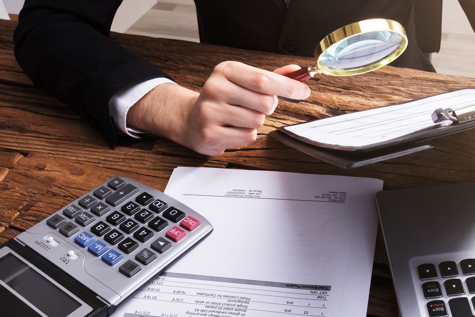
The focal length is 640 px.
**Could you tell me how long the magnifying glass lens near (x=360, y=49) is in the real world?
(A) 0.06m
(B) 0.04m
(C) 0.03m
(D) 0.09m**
(D)

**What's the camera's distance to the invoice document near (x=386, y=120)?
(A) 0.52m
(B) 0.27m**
(A)

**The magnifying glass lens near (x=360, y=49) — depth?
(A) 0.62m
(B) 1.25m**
(A)

